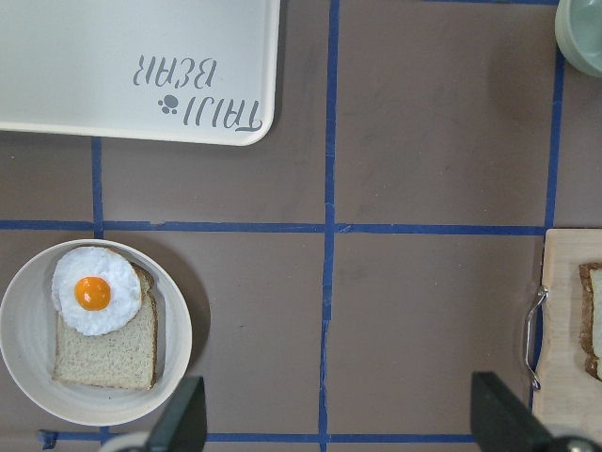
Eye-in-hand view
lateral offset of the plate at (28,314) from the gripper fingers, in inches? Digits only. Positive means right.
-11.8
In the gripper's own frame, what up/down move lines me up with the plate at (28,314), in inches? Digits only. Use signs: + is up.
-2.7
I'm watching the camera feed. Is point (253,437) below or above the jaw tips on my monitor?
Below.
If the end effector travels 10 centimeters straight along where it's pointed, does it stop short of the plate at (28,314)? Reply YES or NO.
YES.
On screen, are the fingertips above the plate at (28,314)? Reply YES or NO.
NO.
